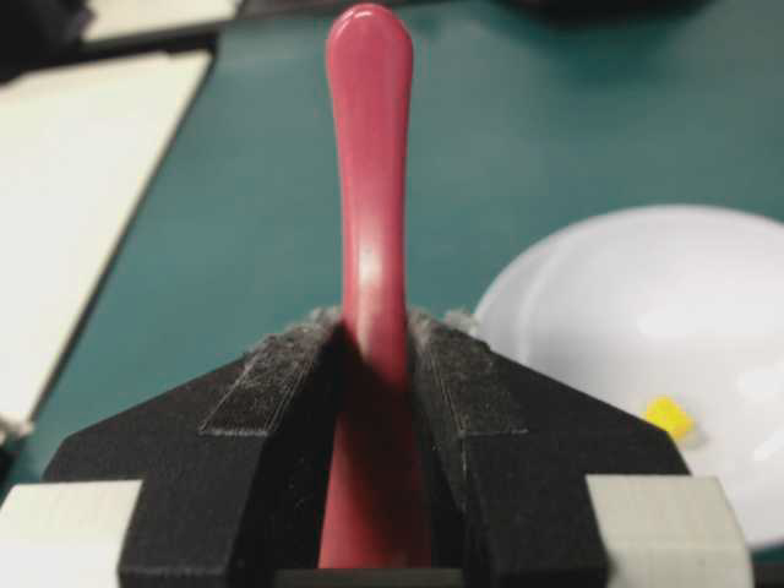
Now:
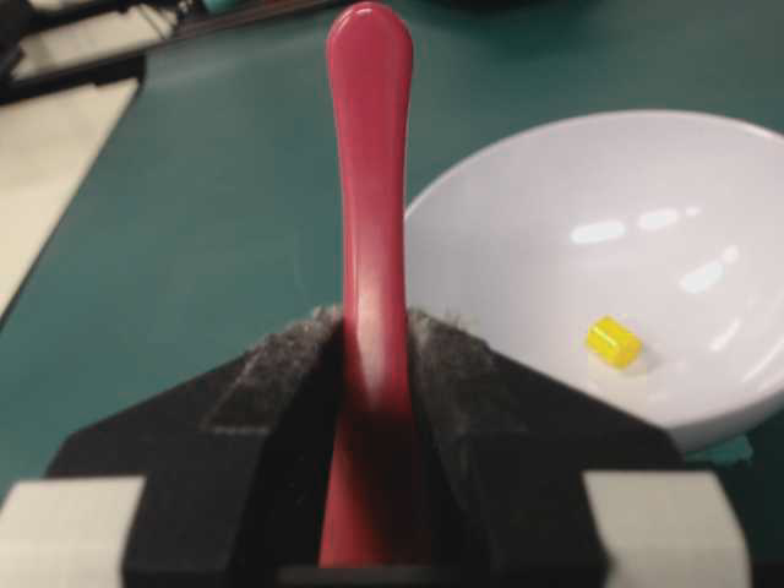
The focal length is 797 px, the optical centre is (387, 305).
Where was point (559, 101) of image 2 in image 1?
[631, 141]
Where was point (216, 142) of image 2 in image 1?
[289, 141]
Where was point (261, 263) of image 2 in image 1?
[334, 286]
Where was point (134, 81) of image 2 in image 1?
[206, 54]
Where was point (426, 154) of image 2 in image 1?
[497, 185]
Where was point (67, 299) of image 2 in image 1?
[150, 299]
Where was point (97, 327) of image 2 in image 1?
[179, 334]
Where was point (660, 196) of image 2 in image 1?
[727, 294]
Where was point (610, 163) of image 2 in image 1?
[683, 257]
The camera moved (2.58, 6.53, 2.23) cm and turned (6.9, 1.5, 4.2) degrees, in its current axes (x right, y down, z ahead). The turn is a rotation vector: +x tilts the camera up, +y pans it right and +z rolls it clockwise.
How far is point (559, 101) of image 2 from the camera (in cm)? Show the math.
Match in image 1: (631, 141)
Lens distortion: small
Corrected for the turn = (631, 141) rotated by (-6.9, -1.5, -4.2) degrees = (595, 224)
Disparity in y = 224 − 101 = 123 px
Pixels from centre = 224 − 305 = -81 px
Depth = (focal length × move down − pixels from centre × move ahead) ÷ disparity = (797 × 6.53 − (-81) × 2.23) ÷ 123 = (5204.41 − (-180.63)) ÷ 123 = 5385.04 ÷ 123 = 43.8 cm
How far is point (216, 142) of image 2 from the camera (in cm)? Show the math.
Match in image 1: (289, 141)
Lens distortion: small
Corrected for the turn = (289, 141) rotated by (-6.9, -1.5, -4.2) degrees = (261, 247)
Disparity in y = 247 − 142 = 105 px
Pixels from centre = 247 − 305 = -58 px
Depth = (focal length × move down − pixels from centre × move ahead) ÷ disparity = (797 × 6.53 − (-58) × 2.23) ÷ 105 = (5204.41 − (-129.34)) ÷ 105 = 5333.75 ÷ 105 = 50.8 cm
